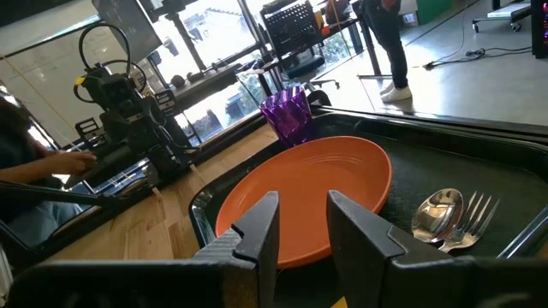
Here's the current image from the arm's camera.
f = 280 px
Prompt: How far must the jaws travel forward to reach the level of the plate at [309, 192]?
A: 38.4 inches
B: 5.6 inches
C: 10.7 inches
D: 20.2 inches
Response: C

Prompt: Does the plate at [309, 192] lie left or right of the jaws?
A: left
B: right
Response: B

